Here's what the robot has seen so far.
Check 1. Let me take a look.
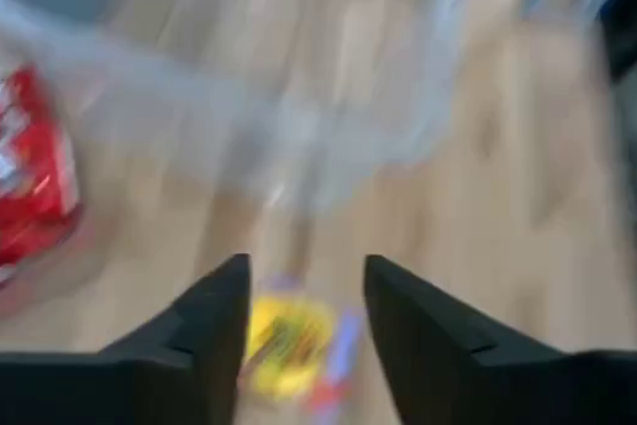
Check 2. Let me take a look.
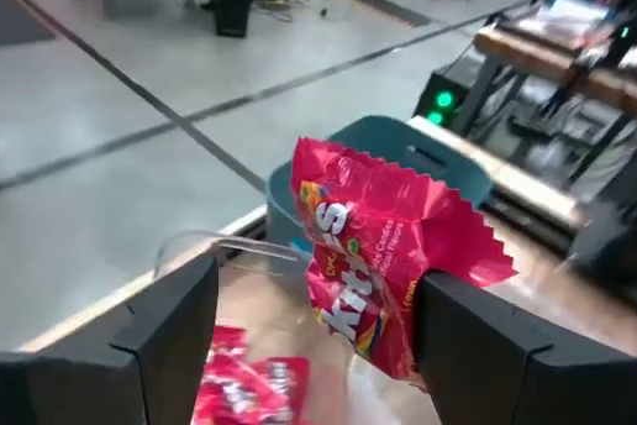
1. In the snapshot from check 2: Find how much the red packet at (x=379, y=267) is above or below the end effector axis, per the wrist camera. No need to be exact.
0.01 metres up
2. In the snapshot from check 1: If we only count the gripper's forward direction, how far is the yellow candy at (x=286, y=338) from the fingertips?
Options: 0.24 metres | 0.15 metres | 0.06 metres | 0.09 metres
0.15 metres
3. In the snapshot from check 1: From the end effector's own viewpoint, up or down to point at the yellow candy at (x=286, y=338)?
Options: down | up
down
